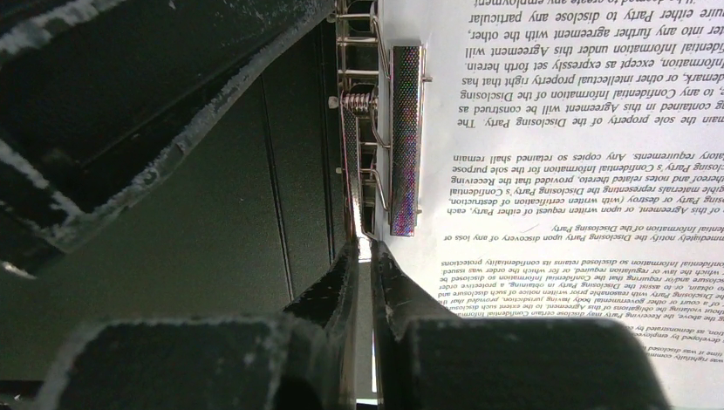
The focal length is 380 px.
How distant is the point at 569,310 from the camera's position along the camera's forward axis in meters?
0.168

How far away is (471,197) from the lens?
0.139 meters

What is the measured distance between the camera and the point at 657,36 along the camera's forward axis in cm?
10.6

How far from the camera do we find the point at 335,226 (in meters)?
0.152

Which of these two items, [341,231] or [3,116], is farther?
[341,231]

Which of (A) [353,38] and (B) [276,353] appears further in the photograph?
(A) [353,38]

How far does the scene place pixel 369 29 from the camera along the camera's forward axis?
0.362 feet

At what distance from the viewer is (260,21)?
8.0 centimetres

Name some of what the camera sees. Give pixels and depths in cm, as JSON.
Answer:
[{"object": "metal clip", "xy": [406, 140], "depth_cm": 12.6}]

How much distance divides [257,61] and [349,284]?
0.188 ft

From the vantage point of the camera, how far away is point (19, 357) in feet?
0.707

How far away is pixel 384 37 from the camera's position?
0.364 feet

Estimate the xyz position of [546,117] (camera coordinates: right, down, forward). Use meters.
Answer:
(0.060, -0.029, 0.121)

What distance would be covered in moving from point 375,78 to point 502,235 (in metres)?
0.079

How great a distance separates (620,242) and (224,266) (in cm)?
16.6

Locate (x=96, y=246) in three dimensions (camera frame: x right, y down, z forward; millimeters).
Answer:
(-117, 18, 166)

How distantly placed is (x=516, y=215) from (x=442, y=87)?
0.190 ft

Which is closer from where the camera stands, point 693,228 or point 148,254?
point 693,228
